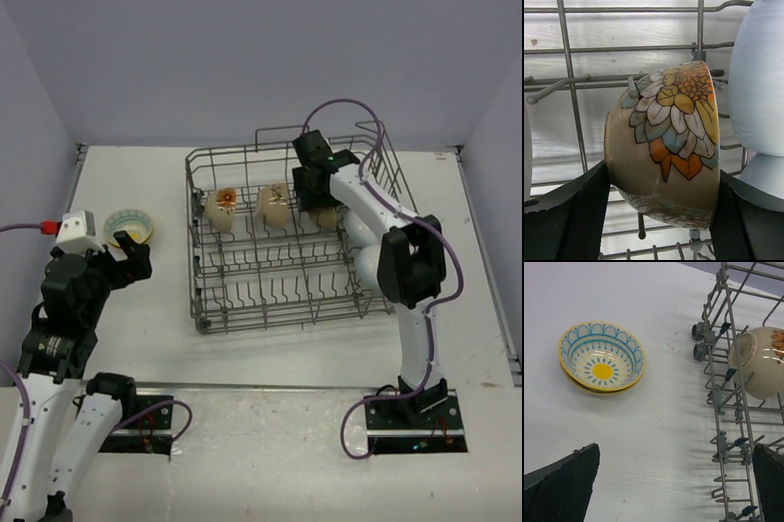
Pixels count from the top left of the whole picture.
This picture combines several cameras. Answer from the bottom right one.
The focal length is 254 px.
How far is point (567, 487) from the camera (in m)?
0.111
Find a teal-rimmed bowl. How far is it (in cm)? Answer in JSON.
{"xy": [602, 357], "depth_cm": 40.6}
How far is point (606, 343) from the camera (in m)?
0.402
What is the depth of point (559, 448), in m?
0.362
